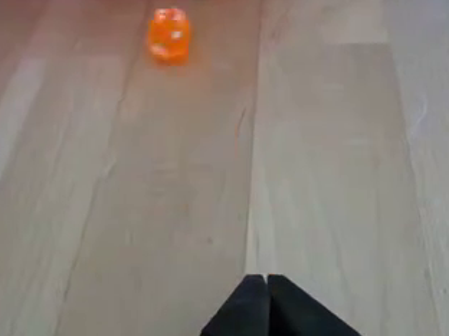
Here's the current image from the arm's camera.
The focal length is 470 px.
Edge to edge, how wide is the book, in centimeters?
I don't see any book in this image.

Find the tiny orange die. Give the pixel, then the depth in centimeters.
(170, 35), 17.6 centimetres

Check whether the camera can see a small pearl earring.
No

